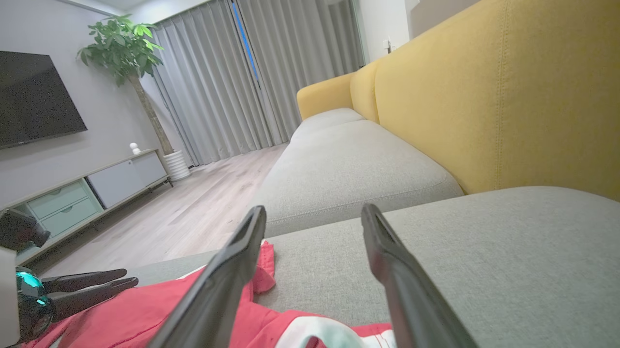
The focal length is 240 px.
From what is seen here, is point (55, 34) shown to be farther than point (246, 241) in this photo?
Yes

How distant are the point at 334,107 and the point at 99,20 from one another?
2966mm

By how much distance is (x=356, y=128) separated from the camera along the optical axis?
121.0cm

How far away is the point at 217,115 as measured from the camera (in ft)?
11.716

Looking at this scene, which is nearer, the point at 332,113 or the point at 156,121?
the point at 332,113

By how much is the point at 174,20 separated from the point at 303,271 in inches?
164.18

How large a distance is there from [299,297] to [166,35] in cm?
423.4

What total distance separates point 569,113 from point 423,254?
40.2 centimetres

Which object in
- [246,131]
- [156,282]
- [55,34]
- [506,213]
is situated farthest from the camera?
[246,131]

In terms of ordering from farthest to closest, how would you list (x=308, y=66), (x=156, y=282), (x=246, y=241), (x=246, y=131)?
(x=246, y=131) → (x=308, y=66) → (x=156, y=282) → (x=246, y=241)

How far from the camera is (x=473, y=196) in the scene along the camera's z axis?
40.2 cm

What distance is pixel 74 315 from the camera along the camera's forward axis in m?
0.278

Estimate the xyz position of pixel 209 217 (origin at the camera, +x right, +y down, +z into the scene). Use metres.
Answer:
(-0.694, 0.164, 1.643)

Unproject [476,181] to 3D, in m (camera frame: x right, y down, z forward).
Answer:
(0.366, -0.027, 0.518)

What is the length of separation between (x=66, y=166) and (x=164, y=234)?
141.4cm

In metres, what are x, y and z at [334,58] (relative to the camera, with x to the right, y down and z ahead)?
(0.331, -1.823, 3.188)

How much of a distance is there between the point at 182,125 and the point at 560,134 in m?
4.149

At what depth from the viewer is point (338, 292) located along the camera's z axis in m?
0.261

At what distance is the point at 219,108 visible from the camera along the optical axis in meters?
3.536

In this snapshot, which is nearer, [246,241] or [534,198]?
[246,241]

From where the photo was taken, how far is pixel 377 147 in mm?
795

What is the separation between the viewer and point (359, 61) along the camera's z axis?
10.443 feet

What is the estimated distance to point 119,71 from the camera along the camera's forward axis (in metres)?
2.688
